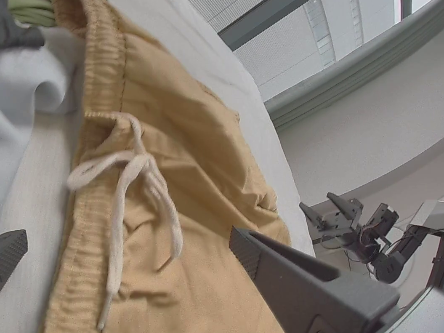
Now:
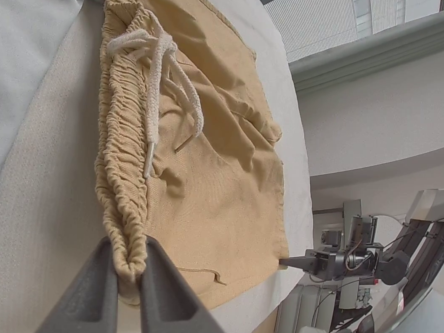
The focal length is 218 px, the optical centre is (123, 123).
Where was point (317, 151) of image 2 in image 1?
[305, 185]
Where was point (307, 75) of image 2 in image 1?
[282, 111]
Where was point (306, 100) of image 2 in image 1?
[285, 136]
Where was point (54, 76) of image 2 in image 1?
hidden
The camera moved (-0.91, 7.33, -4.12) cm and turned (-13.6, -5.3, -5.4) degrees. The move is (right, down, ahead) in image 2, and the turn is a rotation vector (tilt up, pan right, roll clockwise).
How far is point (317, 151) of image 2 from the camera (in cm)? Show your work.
Match in image 1: (305, 185)
Lens distortion: too large to triangulate
Depth by eye ≈ 146.2 cm
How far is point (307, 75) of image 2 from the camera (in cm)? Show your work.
Match in image 1: (282, 111)
Lens distortion: too large to triangulate
Depth by eye ≈ 143.4 cm
